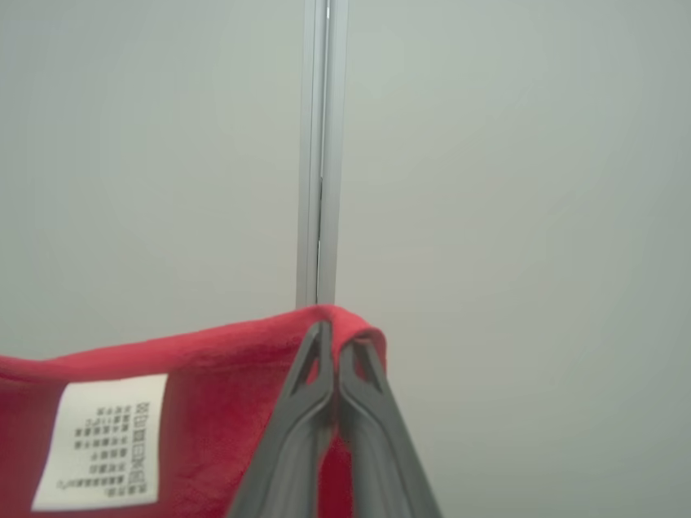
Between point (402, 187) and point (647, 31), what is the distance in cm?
42.1

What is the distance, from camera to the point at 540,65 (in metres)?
0.648

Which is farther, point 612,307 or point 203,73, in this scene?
point 203,73

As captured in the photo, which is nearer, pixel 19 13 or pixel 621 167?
pixel 621 167

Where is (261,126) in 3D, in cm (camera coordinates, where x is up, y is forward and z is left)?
(23.4, 72.6, 15.2)

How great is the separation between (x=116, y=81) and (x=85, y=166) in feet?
0.569

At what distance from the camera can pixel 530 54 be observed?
651mm

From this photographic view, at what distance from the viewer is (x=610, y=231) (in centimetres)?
63.1

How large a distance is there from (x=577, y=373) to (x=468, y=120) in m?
0.439

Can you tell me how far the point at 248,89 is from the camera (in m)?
0.729

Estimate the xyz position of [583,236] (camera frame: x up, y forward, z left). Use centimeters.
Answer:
(3.4, 63.7, -36.6)

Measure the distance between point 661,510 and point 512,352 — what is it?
1.143ft

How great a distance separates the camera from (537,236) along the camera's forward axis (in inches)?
25.53

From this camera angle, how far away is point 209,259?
739 millimetres

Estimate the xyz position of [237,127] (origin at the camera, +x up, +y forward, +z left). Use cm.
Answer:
(23.5, 73.2, 19.5)

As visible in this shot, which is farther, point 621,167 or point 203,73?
point 203,73

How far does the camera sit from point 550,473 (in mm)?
642

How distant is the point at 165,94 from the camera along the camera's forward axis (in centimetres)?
75.1

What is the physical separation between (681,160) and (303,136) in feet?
1.919

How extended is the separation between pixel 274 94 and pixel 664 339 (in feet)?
2.452

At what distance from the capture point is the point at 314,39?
0.711 metres
